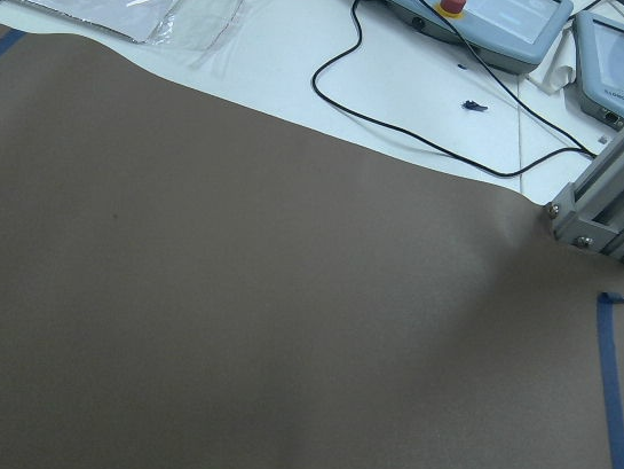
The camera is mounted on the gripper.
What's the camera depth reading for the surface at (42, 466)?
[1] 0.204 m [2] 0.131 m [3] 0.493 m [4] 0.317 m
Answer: 1
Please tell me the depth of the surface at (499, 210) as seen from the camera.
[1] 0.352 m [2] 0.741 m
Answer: 1
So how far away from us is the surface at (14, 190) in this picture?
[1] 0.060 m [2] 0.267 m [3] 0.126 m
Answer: 2
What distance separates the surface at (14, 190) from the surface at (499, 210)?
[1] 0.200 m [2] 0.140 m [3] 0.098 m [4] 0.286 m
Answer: 4
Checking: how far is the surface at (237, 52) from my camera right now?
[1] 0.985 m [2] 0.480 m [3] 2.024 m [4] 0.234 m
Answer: 2
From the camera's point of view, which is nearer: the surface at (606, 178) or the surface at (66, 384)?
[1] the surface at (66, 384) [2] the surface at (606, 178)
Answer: 1
